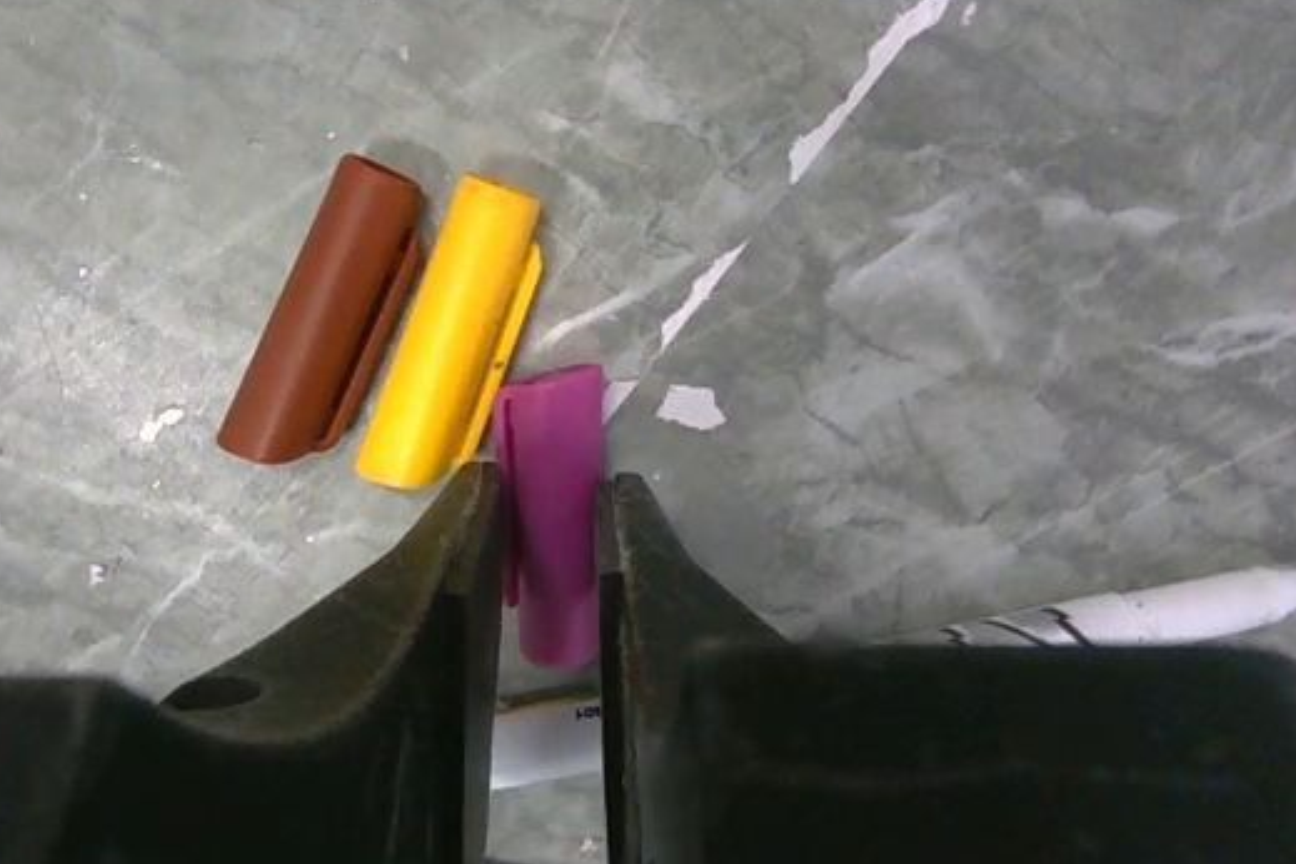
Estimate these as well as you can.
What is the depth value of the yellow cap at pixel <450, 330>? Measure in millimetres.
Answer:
Its depth is about 138 millimetres.
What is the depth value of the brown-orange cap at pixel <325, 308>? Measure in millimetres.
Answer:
Its depth is about 138 millimetres.
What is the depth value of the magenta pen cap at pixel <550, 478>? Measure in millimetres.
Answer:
Its depth is about 147 millimetres.
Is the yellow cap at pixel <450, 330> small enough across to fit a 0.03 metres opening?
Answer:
yes
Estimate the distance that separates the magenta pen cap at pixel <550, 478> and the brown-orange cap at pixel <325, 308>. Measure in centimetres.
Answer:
~3.7 centimetres
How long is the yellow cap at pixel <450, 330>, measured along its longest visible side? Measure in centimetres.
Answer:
It measures roughly 4.2 centimetres.
